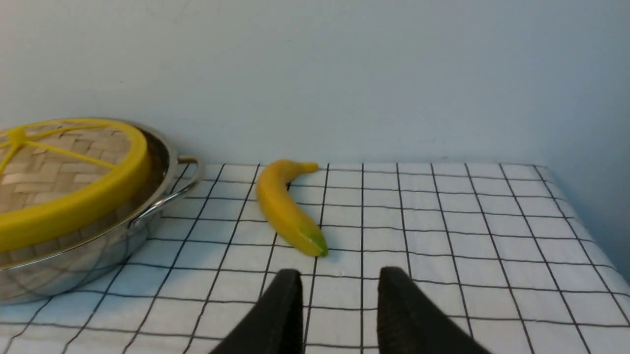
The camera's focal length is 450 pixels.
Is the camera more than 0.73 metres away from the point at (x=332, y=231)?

no

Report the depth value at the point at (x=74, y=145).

44.7 centimetres

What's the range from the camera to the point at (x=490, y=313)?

40.9 centimetres

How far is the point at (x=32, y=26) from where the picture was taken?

52.2 centimetres

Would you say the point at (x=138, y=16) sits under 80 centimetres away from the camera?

yes

